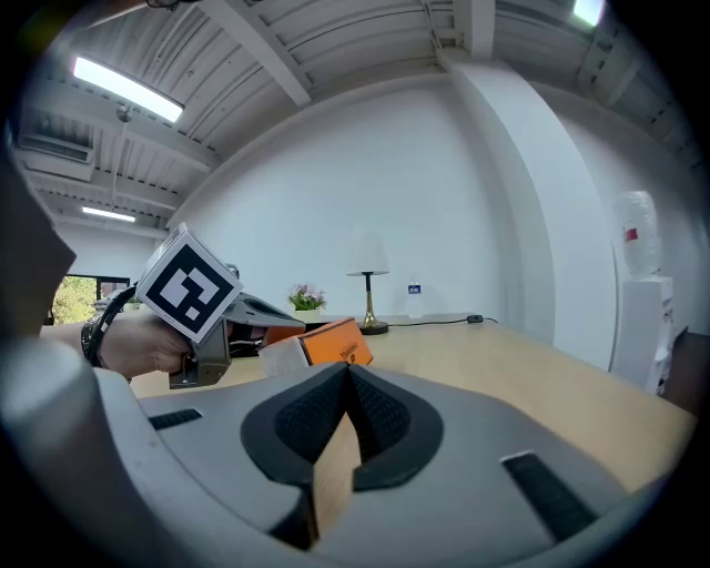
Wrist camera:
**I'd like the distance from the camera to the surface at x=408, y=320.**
Approximately 73.5 cm.

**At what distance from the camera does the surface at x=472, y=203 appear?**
Close to 77.9 cm.

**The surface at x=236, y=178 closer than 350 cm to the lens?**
yes

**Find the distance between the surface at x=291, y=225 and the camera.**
113.1 cm or so.

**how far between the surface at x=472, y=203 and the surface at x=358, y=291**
Just about 82.7 cm.

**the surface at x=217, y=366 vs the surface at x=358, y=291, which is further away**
It would be the surface at x=358, y=291.

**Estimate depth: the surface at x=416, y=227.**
Maybe 88.0 cm.

